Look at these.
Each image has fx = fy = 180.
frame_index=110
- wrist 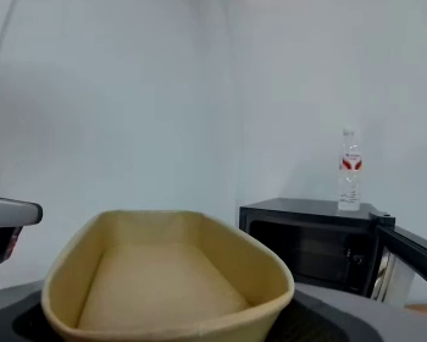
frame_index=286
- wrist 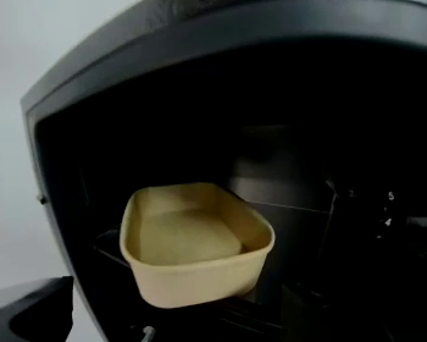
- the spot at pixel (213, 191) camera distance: 24.3 cm
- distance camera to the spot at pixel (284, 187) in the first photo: 80.8 cm
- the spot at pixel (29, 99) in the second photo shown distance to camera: 11.6 cm
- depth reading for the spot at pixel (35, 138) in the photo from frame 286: 12.4 cm
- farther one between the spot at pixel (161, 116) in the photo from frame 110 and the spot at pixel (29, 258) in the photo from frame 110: The spot at pixel (161, 116) in the photo from frame 110
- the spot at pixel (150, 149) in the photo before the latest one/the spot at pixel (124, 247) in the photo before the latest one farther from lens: The spot at pixel (150, 149) in the photo before the latest one
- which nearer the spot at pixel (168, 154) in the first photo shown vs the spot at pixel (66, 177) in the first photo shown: The spot at pixel (66, 177) in the first photo shown
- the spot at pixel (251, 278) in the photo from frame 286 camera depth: 11.7 cm
